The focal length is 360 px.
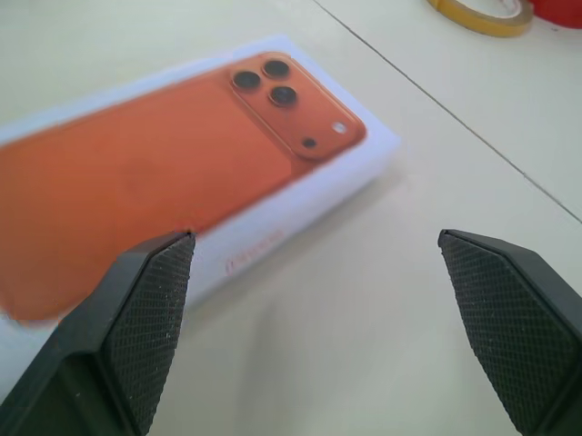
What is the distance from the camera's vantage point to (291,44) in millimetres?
212

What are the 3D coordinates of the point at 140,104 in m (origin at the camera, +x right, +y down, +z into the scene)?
(-0.068, -0.053, 0.166)

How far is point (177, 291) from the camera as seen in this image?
88 mm

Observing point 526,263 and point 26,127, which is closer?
point 526,263

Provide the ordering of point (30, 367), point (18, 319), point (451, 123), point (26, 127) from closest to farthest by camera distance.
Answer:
point (30, 367) < point (18, 319) < point (26, 127) < point (451, 123)

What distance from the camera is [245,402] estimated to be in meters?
0.125

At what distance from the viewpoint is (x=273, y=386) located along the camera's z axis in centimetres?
13.1

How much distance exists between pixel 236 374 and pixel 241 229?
54 millimetres

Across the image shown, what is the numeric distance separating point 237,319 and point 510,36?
0.361 metres

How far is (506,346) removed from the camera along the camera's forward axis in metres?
0.072

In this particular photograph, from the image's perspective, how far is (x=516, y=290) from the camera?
6.8 cm

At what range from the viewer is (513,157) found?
232mm

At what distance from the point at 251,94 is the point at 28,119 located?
101 millimetres

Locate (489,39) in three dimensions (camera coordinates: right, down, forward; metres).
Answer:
(0.183, -0.161, 0.319)

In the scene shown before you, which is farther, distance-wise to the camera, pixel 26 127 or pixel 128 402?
pixel 26 127

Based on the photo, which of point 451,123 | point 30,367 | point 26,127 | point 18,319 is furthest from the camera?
point 451,123

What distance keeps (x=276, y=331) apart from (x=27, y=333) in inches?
3.26

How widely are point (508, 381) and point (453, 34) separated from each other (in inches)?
12.86

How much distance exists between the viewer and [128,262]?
72 mm

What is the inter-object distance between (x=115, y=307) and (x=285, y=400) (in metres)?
0.091

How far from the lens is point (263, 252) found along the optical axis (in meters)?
0.155

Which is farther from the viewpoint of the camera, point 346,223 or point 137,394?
point 346,223

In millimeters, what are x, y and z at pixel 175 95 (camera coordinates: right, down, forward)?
(-54, -59, 174)
